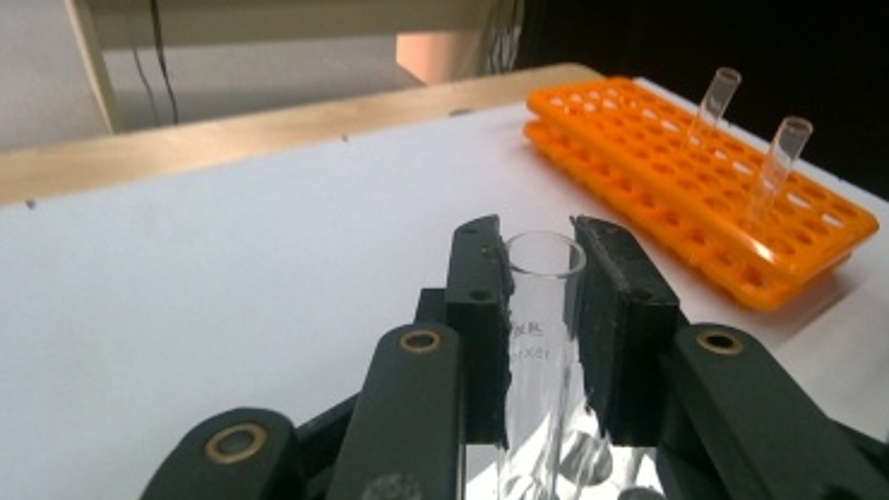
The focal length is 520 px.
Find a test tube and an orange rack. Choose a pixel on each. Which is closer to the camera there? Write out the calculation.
Test tube: at (794, 131), depth ≈ 26.8 cm
Orange rack: at (606, 128), depth ≈ 39.3 cm
Depths: 26.8 < 39.3
Answer: test tube
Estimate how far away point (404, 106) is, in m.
0.52
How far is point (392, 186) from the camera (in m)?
0.37
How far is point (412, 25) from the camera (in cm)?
169.9
